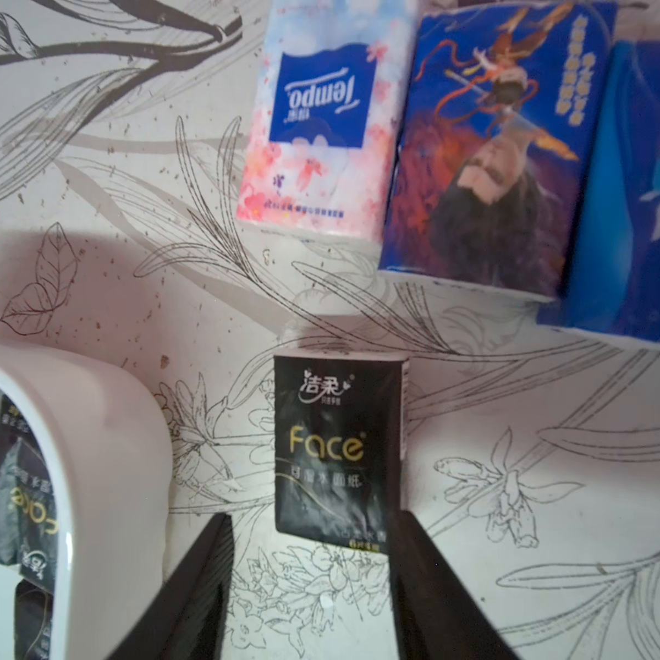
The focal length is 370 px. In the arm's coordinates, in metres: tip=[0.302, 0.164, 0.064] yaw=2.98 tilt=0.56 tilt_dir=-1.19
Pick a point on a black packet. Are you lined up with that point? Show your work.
Black packet: pixel (340, 392)
Spot straight below the gripper: (343, 484)
Gap right in the image ≈ -0.001 m
Gap up in the image ≈ 0.029 m
Image right, in the arm's axes = (cos(yaw), sin(yaw)) = (cos(2.98), sin(2.98)) = (-0.987, 0.161)
Image up, in the arm's axes = (-sin(yaw), cos(yaw)) = (-0.161, -0.987)
Move = gap right × image right + gap up × image up = -0.001 × (-0.987, 0.161) + 0.029 × (-0.161, -0.987) = (-0.004, -0.029) m
Target = tip + move = (0.302, 0.164) + (-0.004, -0.029) = (0.298, 0.135) m
Length of the move = √((-0.004)² + (-0.029)²) = 0.029 m
Lined up (within 0.02 m)? 0.029 ≥ 0.02, so no
